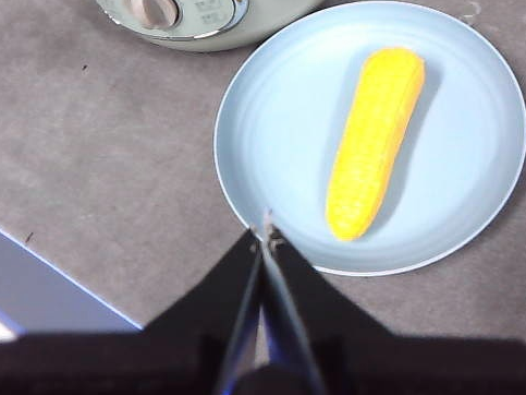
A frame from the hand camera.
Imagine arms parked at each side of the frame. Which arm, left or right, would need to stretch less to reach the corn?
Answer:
right
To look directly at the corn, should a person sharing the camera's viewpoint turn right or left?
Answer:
right
